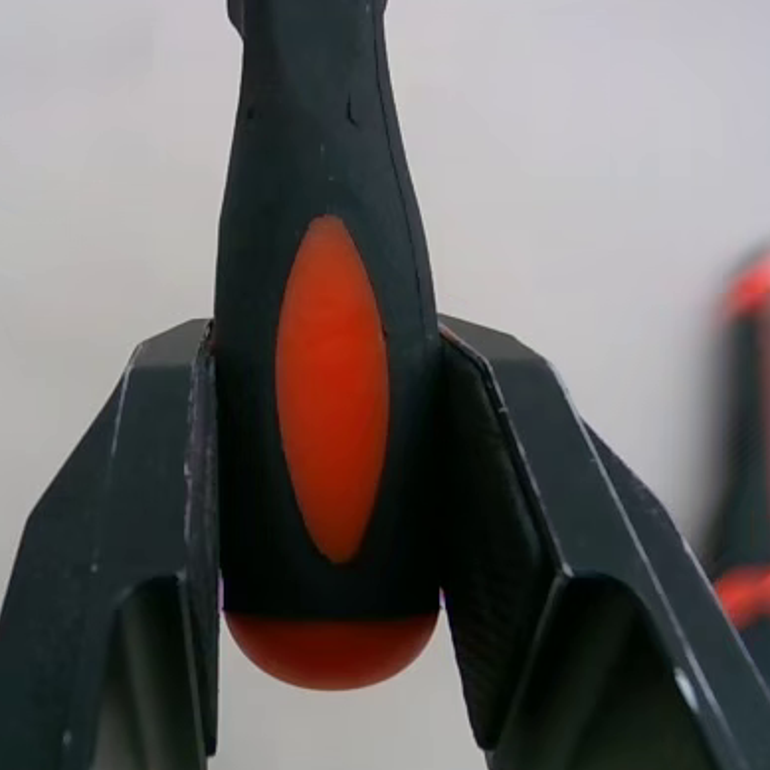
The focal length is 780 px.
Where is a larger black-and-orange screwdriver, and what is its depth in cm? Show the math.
Position in the image: (325, 319)
Edges: (216, 300), (432, 300)
Size in the image = 432 − 216 = 216 px
Physical size ≈ 2.2 cm
Depth = focal length × physical size ÷ size in the image = 780 × 2.2 ÷ 216 = 7.9 cm
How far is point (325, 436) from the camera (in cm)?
7.4
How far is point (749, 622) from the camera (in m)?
0.161
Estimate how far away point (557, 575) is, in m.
0.057
